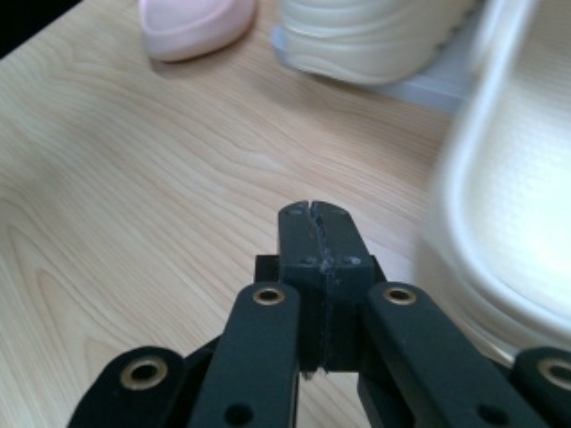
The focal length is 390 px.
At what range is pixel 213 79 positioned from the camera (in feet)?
0.88

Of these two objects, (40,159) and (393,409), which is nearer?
(393,409)

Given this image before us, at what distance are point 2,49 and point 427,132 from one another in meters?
0.43

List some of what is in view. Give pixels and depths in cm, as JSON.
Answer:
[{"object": "outer cream slipper", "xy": [564, 204], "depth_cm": 16.3}]

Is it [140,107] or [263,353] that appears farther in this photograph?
[140,107]

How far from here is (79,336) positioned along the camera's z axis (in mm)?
186

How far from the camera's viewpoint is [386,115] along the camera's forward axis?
21.3cm

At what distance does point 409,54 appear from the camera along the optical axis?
7.57 inches

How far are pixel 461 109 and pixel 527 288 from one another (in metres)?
0.10

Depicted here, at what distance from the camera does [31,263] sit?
0.22 metres

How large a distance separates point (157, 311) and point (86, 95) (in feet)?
0.66

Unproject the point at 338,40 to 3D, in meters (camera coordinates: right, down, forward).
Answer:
(0.025, -0.082, 0.182)

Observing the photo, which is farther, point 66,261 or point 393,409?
point 66,261

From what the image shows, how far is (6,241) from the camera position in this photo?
9.17 inches

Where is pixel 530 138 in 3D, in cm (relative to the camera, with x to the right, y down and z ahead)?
(11.2, -3.5, 17.8)

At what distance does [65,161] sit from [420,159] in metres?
0.23

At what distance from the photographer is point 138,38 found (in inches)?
12.68

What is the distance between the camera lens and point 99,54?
32.5cm
